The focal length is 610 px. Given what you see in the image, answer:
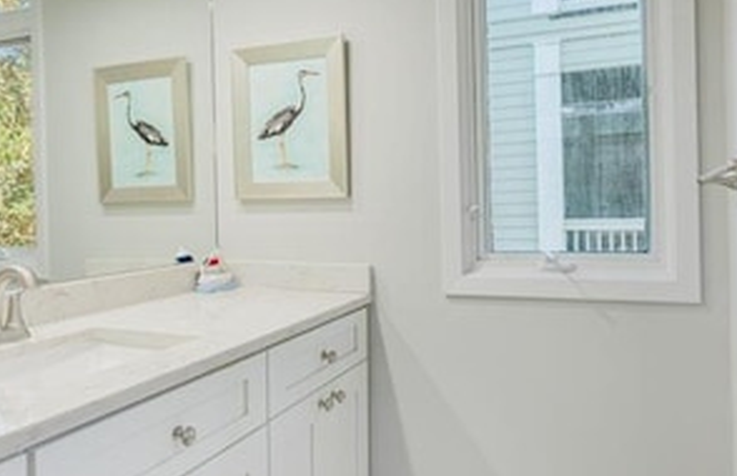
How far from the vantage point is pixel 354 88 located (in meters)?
1.97

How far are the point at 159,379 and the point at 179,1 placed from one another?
150 cm

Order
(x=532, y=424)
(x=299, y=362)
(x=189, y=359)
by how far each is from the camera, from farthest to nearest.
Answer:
(x=532, y=424) → (x=299, y=362) → (x=189, y=359)

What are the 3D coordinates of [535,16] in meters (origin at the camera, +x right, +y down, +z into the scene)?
(0.50, -0.68, 1.87)

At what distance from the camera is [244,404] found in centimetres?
132

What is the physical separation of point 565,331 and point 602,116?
2.08 feet

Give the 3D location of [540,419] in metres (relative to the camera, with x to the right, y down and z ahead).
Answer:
(0.50, 0.53, 1.83)

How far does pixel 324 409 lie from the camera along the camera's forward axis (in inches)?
66.0

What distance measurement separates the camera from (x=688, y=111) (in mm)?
1644

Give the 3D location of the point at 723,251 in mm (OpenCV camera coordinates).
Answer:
(916, 32, 1629)

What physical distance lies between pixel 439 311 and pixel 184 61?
122 cm

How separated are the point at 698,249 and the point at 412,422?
967mm

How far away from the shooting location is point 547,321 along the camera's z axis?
1807mm

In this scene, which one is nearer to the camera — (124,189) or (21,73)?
(21,73)

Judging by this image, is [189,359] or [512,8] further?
[512,8]

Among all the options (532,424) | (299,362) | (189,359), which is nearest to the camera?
(189,359)

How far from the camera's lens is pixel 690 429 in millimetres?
1685

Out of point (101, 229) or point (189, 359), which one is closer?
point (189, 359)

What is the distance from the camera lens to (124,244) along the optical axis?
6.29 ft

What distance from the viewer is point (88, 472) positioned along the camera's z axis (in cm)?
92

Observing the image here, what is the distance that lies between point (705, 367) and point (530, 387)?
1.51ft

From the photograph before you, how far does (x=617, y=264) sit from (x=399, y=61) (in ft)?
2.92

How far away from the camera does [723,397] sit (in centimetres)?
166
